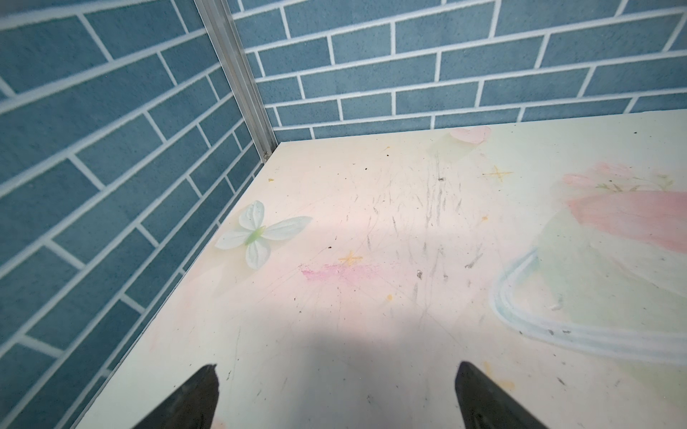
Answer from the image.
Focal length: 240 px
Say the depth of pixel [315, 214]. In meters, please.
Somewhere near 0.291 m.
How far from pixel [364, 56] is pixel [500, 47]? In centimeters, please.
roughly 17.2 cm
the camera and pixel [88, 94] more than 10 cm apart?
yes
